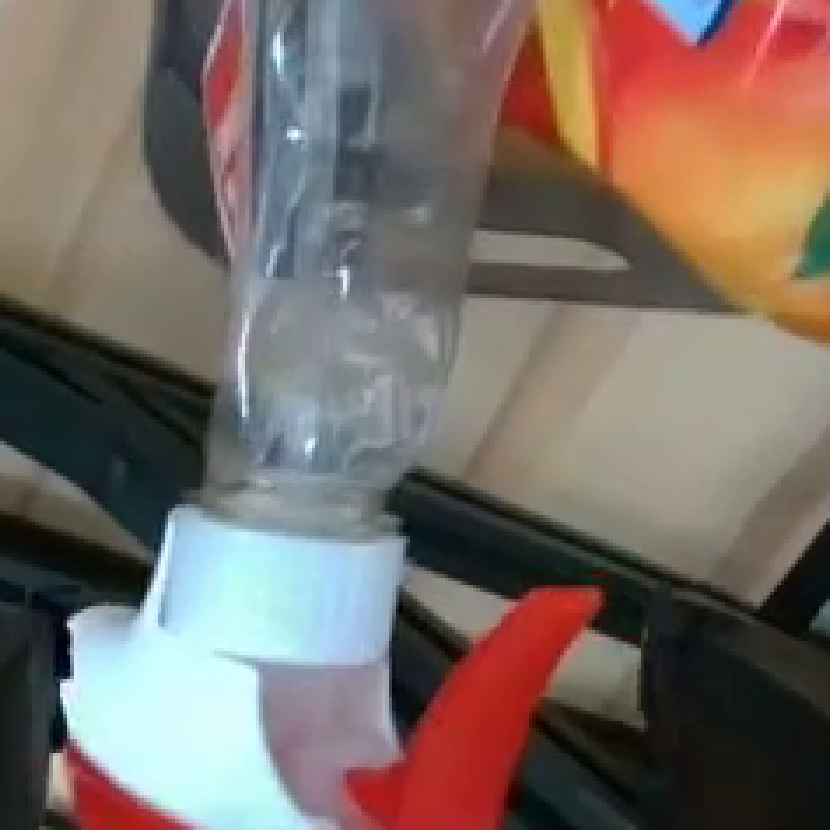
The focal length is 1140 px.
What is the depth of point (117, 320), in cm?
27.5
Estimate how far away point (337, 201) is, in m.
0.14
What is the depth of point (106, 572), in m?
0.30
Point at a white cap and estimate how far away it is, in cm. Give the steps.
Location: (267, 593)
Edges: (158, 573), (394, 606)
Span in pixels = √((394 − 158)² + (606 − 573)²) = 238 px
Actual span ≈ 3.2 cm
Depth = focal length × actual span ÷ span in pixels = 1140 × 3.2 ÷ 238 = 15.3 cm
